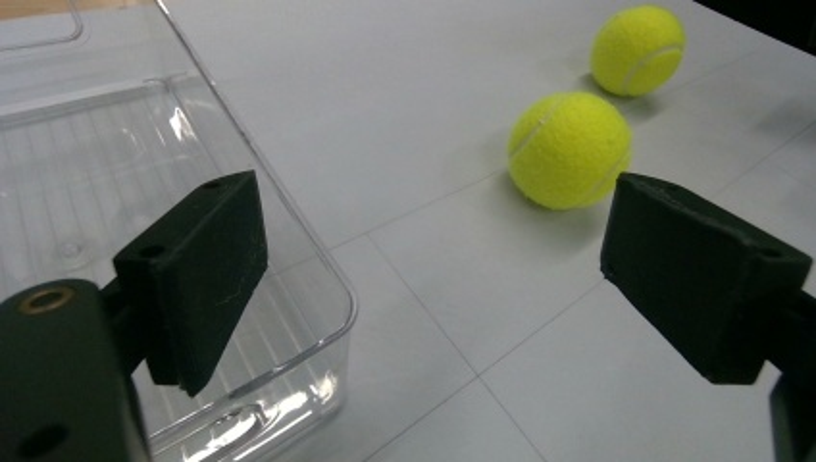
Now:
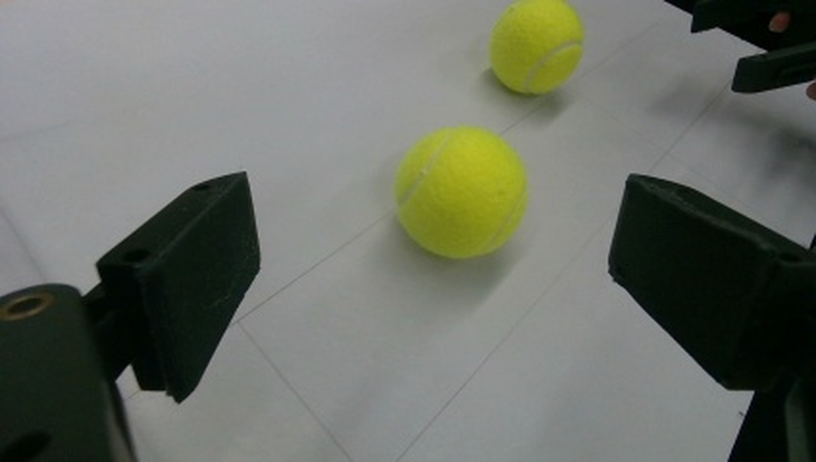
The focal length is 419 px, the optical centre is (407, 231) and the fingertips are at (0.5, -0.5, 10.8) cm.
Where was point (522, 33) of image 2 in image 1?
[626, 36]
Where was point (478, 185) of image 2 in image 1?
[590, 133]
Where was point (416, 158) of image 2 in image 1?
[533, 112]
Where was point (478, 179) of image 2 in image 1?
[591, 128]
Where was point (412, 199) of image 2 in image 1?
[528, 145]
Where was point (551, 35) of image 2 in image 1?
[653, 38]
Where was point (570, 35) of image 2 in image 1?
[672, 39]
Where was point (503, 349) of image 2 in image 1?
[597, 292]
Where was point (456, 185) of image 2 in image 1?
[571, 131]
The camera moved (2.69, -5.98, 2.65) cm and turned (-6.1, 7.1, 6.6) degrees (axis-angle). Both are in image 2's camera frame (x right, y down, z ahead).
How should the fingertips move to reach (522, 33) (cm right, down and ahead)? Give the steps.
In image 1: (626, 36)
Lens distortion: small
Without the rotation = (626, 36) rotated by (6.1, -7.1, -6.6) degrees = (548, -31)
Shift in y = -31 - 33 = -64 px
Pixels from centre = -31 - 231 = -262 px
Depth = (focal length · move down - pixels from centre · move ahead) / shift = (419 · (-5.98) - (-262) · 2.65) / (-64) = (-2505.62 - (-694.3)) / (-64) = -1811.32 / (-64) = 28.3 cm
Right of the camera = (x - centre x) · depth / focal length = (522 - 407) · 28.3 / 419 = 7.8 cm
Down from the camera = (y - centre y) · depth / focal length = (33 - 231) · 28.3 / 419 = -13.4 cm
Offset = (right, down, depth) - fingertips = (7.8, -13.4, 28.3) - (0.5, -0.5, 10.8) = (7.3, -12.9, 17.5) cm
Between the fingers? no
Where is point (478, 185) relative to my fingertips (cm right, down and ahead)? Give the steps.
In image 1: (590, 133)
Lens distortion: small
Without the rotation = (590, 133) rotated by (6.1, -7.1, -6.6) degrees = (521, 73)
Shift in y = 73 - 185 = -112 px
Pixels from centre = 73 - 231 = -158 px
Depth = (focal length · move down - pixels from centre · move ahead) / shift = (419 · (-5.98) - (-158) · 2.65) / (-112) = (-2505.62 - (-418.7)) / (-112) = -2086.92 / (-112) = 18.6 cm
Right of the camera = (x - centre x) · depth / focal length = (478 - 407) · 18.6 / 419 = 3.2 cm
Down from the camera = (y - centre y) · depth / focal length = (185 - 231) · 18.6 / 419 = -2.0 cm
Offset = (right, down, depth) - fingertips = (3.2, -2.0, 18.6) - (0.5, -0.5, 10.8) = (2.7, -1.5, 7.8) cm
Between the fingers? no
